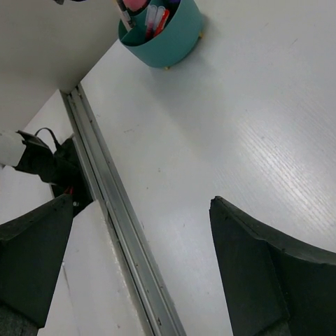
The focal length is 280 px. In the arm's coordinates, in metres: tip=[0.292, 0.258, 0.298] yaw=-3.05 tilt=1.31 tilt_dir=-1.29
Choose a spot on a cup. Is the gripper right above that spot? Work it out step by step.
Cup: pixel (166, 38)
Where the gripper would land: (268, 245)
Error right in the image ~ -0.098 m
Error up in the image ~ 0.341 m
Image right, in the arm's axes = (cos(yaw), sin(yaw)) = (cos(-3.05), sin(-3.05)) = (-0.996, -0.091)
Image up, in the arm's axes = (-sin(yaw), cos(yaw)) = (0.091, -0.996)
Move = error right * image right + error up * image up = -0.098 * (-0.996, -0.091) + 0.341 * (0.091, -0.996) = (0.129, -0.331) m
Target = tip + move = (0.292, 0.258) + (0.129, -0.331) = (0.421, -0.073) m
Length of the move = sqrt(0.129**2 + (-0.331)**2) = 0.355 m
Lined up (within 0.02 m)? 0.355 >= 0.02, so no
